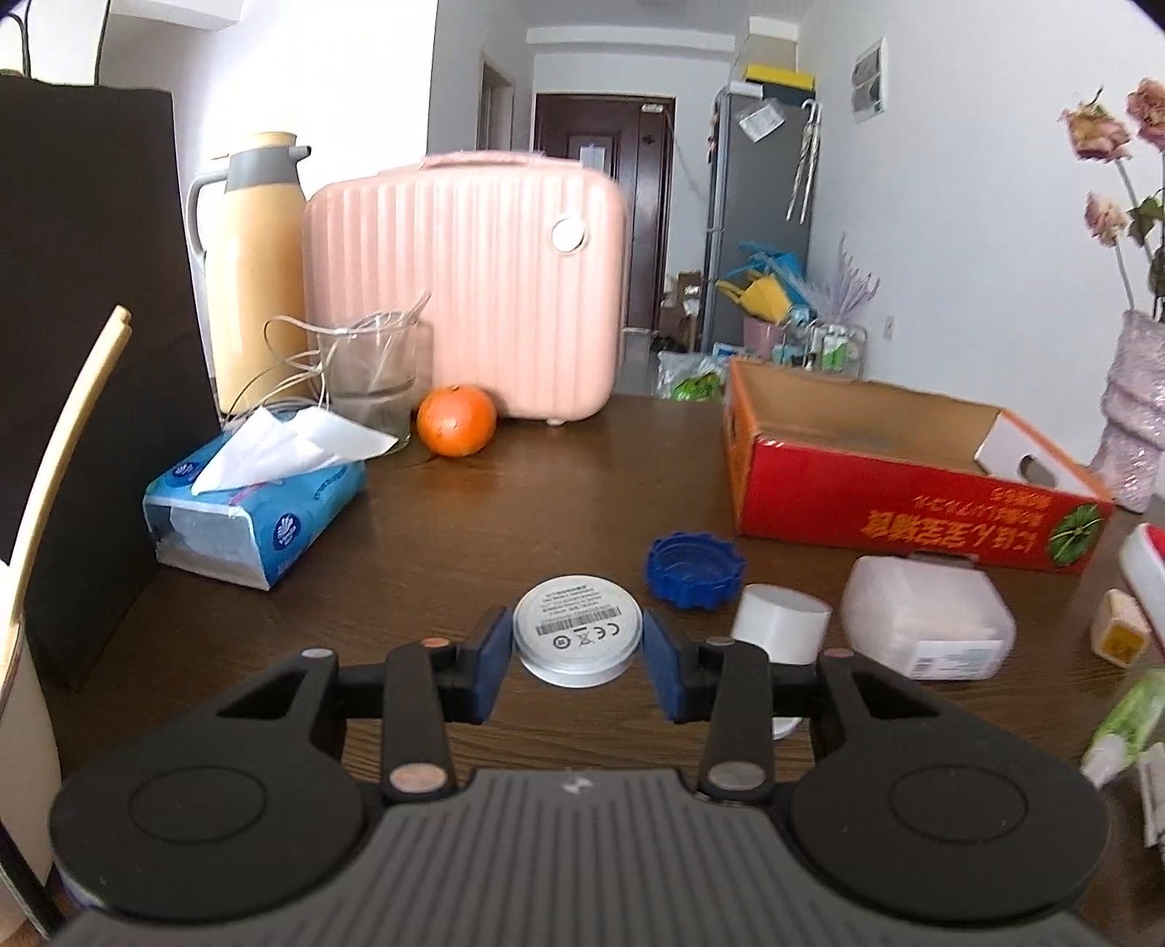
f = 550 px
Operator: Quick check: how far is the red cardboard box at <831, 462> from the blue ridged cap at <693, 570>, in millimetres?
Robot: ~109 mm.
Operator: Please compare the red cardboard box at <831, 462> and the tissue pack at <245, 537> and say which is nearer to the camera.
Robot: The tissue pack.
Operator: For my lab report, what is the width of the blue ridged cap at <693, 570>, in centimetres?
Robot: ~5.2 cm.
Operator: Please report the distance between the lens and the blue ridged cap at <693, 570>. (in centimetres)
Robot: ~29.0 cm.
